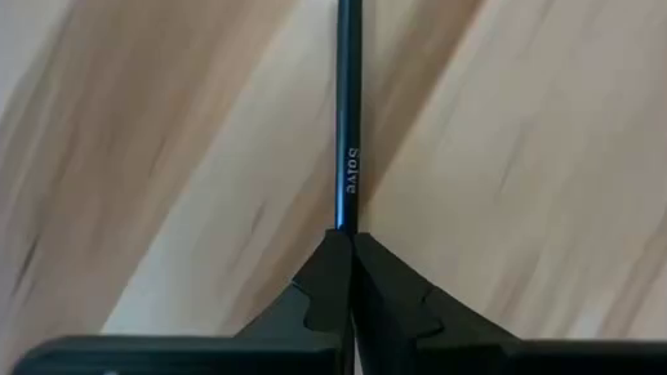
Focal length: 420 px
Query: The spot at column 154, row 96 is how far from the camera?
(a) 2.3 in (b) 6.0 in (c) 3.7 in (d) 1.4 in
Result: c
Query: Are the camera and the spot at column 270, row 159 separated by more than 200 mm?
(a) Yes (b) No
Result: b
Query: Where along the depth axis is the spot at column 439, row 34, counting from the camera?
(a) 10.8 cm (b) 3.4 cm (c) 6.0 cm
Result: a
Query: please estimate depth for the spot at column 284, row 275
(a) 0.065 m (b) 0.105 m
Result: b
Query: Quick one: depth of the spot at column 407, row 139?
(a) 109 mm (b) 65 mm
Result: a
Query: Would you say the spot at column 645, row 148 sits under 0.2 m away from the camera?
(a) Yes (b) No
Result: a
